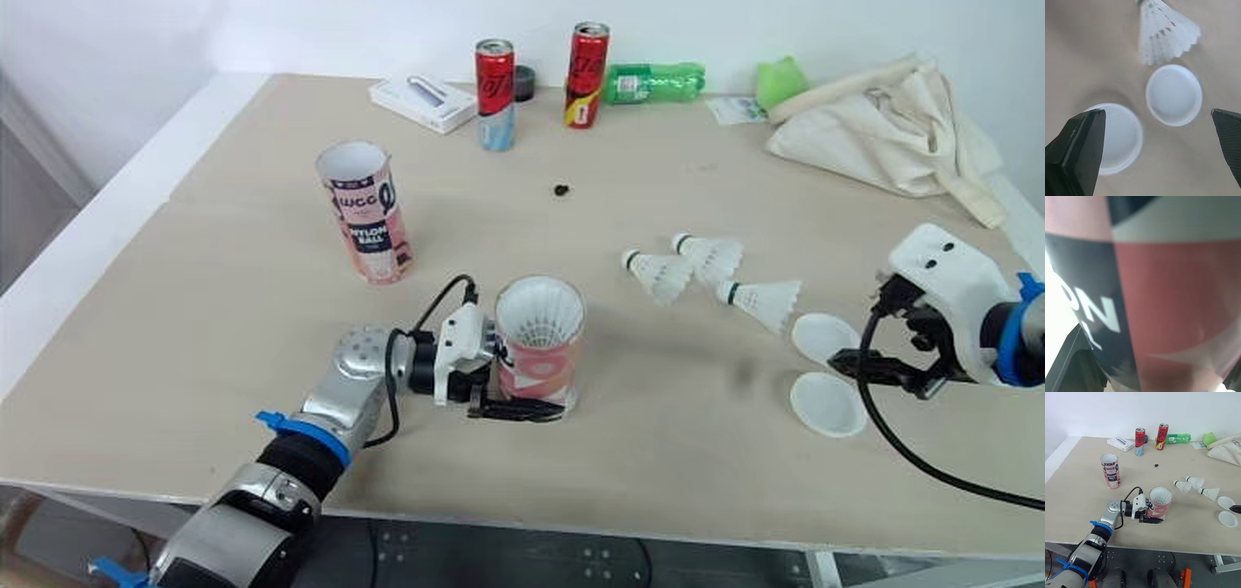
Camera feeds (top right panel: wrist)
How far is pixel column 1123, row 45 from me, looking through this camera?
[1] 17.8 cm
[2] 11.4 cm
[1] 17.8 cm
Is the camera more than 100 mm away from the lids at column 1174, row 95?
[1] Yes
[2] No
[1] Yes
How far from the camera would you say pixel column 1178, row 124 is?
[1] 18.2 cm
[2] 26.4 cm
[1] 18.2 cm
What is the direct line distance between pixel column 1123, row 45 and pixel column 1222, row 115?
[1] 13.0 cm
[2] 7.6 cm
[1] 13.0 cm
